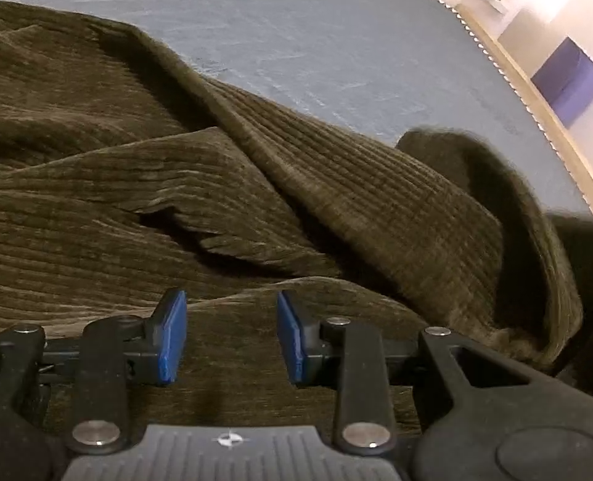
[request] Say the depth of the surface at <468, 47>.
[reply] Around 1111 mm
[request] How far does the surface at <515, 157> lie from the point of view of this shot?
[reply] Around 768 mm
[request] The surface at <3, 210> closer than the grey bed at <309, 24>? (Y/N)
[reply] Y
